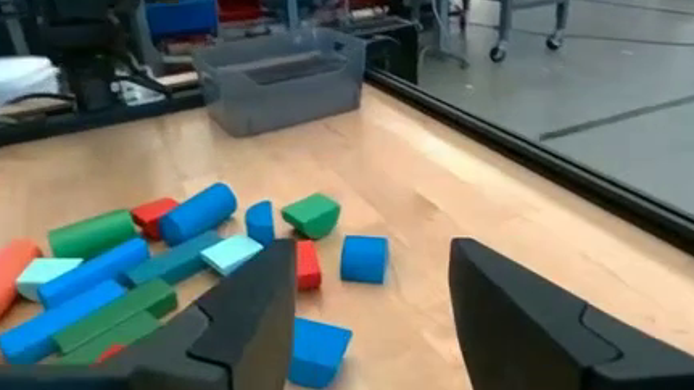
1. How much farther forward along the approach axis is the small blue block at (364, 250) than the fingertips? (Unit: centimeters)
22.3
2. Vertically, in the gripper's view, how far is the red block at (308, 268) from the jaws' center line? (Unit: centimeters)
down by 12.7
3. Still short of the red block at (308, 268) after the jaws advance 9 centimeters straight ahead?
yes
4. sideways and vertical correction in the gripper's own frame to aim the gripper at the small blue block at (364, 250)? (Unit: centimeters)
right by 1.7, down by 12.4
